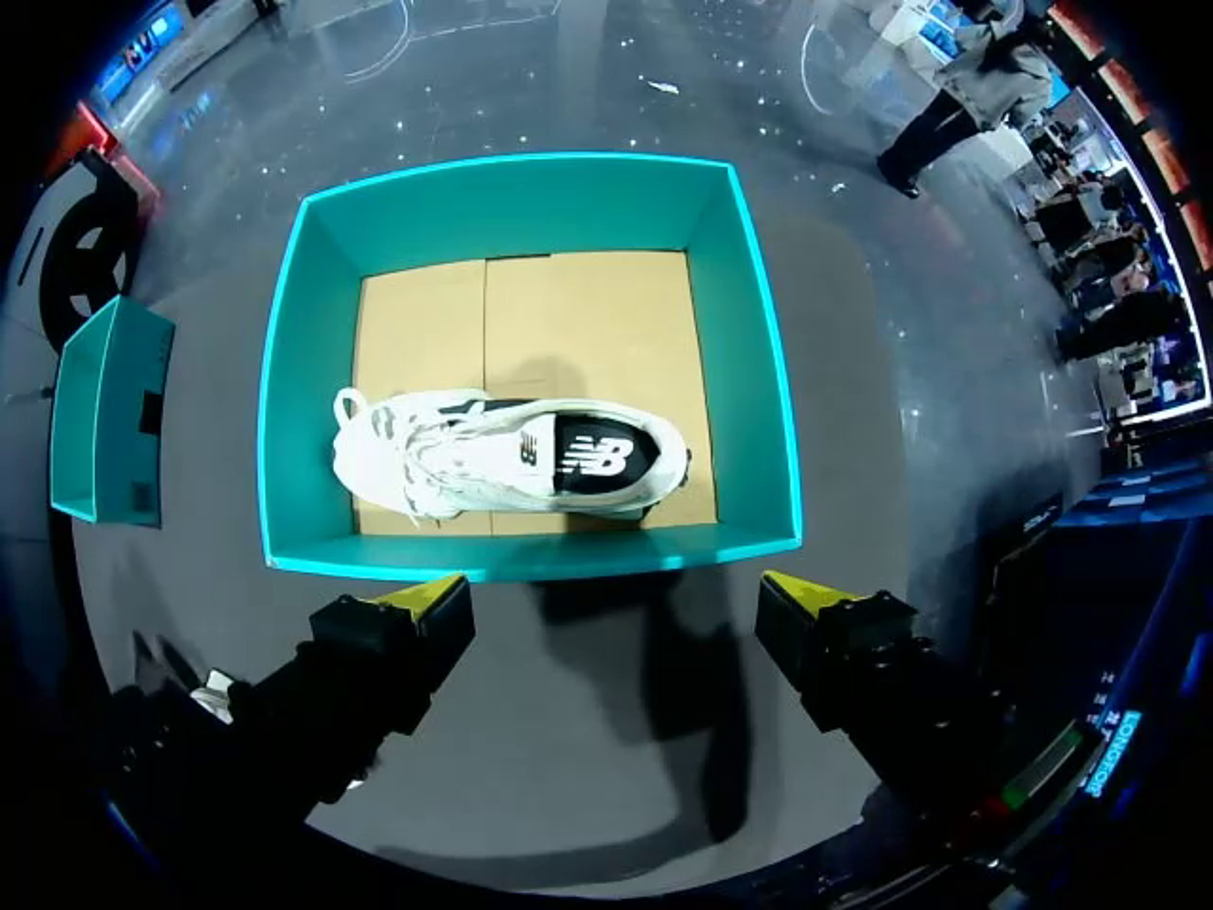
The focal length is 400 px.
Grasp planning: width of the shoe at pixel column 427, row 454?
About 7.4 centimetres.

